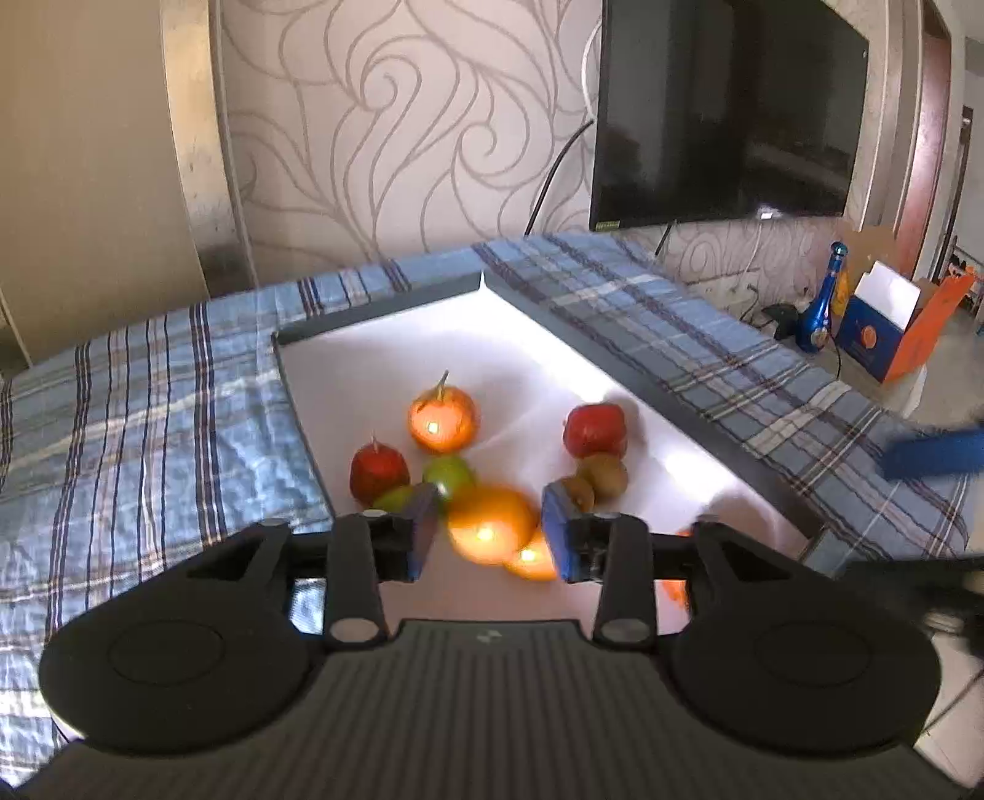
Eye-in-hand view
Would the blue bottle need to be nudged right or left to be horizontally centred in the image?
left

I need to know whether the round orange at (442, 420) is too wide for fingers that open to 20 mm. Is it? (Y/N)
Y

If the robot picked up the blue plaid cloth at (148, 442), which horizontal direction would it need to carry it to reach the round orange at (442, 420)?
right

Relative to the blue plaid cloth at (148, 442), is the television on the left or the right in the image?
right

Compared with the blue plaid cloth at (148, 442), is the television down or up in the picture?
up

